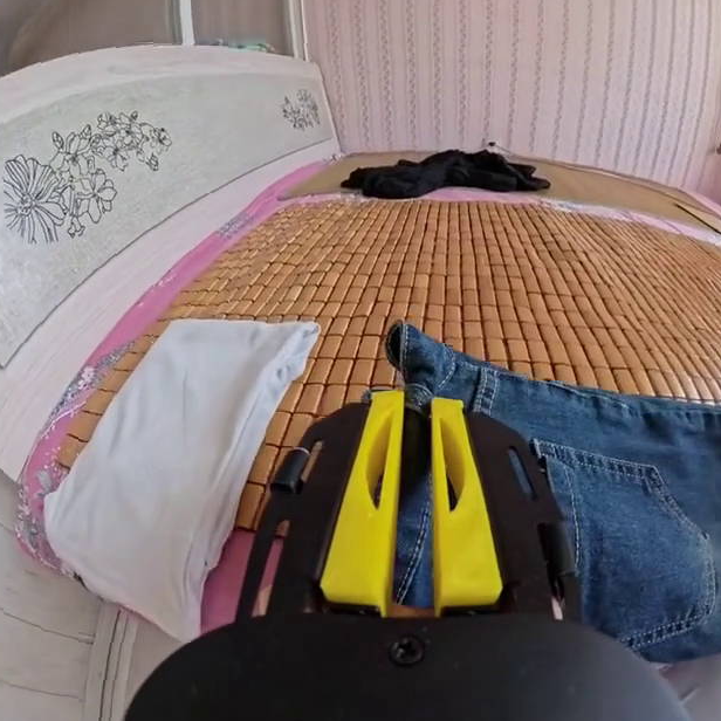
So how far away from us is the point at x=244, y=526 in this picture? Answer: 11.1 inches
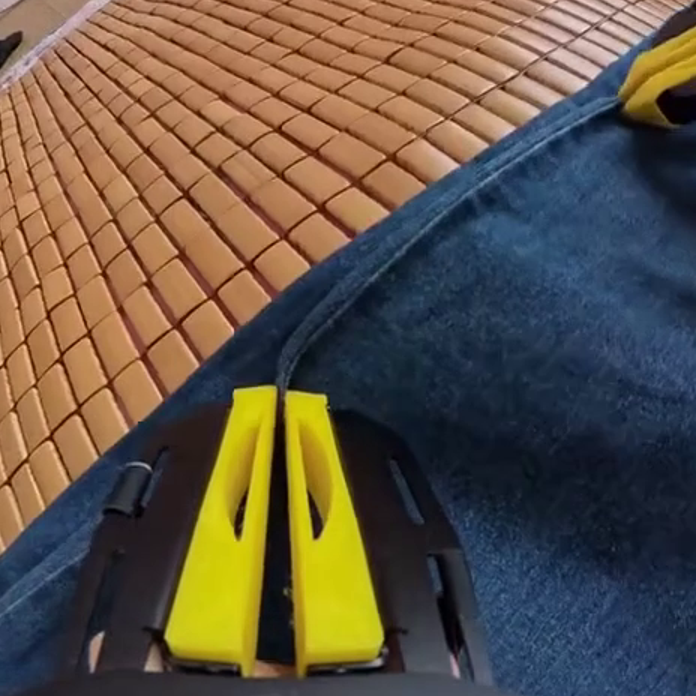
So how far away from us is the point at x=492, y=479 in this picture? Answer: 6.5 inches
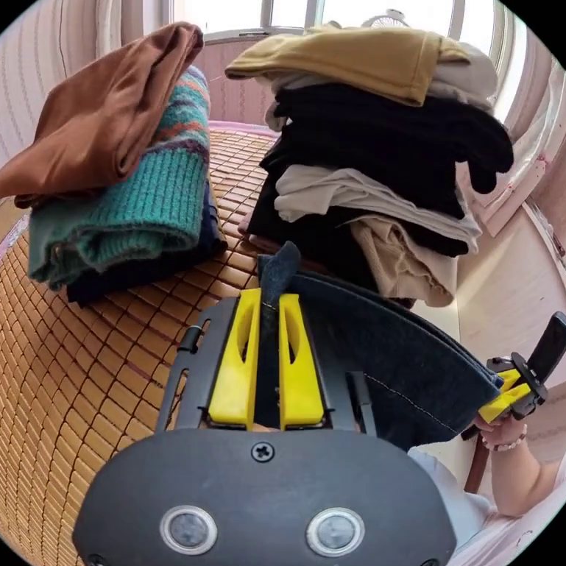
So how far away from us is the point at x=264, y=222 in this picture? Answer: 11.4 inches
